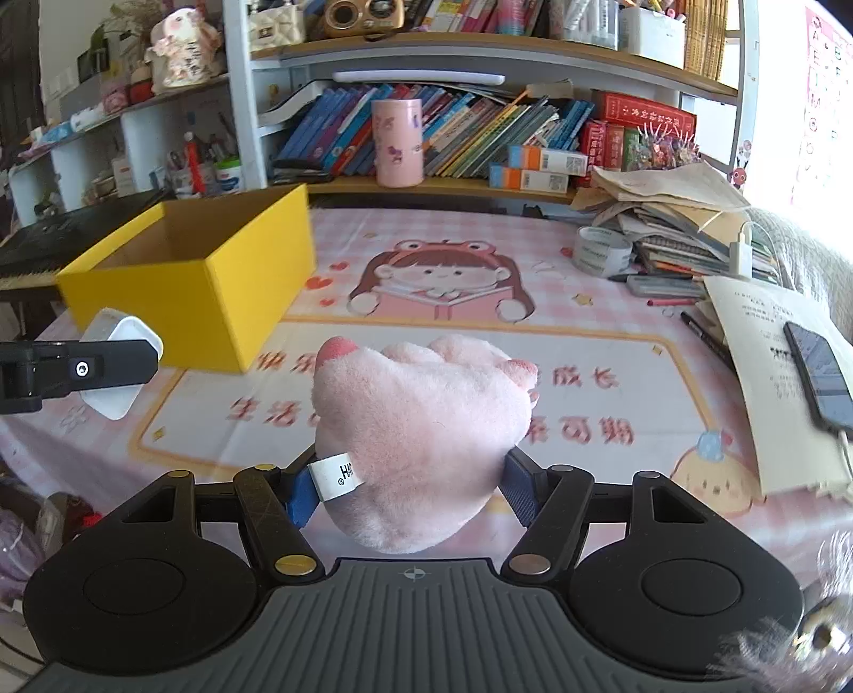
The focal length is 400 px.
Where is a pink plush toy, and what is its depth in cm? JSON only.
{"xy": [427, 424], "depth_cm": 11.3}
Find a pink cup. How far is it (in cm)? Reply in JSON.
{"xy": [398, 136], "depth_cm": 60.9}
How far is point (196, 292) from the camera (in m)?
0.289
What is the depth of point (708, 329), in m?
0.367
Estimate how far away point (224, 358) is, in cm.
33.4
